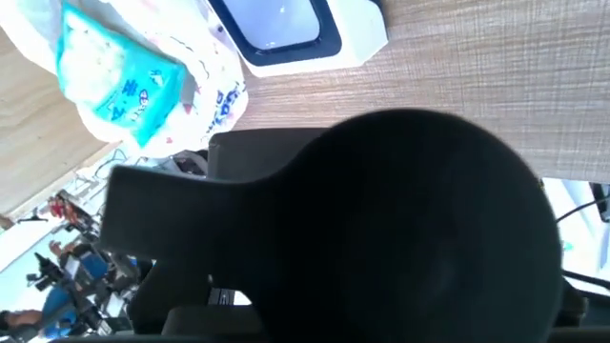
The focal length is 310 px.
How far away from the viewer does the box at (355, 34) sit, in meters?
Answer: Estimated at 0.185 m.
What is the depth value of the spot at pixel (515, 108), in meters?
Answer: The spot at pixel (515, 108) sits about 0.209 m away.
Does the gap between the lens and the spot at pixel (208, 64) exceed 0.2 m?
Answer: yes
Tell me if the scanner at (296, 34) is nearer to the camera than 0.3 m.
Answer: yes
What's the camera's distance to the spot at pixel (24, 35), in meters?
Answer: Approximately 0.339 m.
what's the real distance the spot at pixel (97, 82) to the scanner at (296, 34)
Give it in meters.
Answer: They're about 0.315 m apart.
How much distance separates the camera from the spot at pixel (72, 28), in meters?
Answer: 0.363 m.
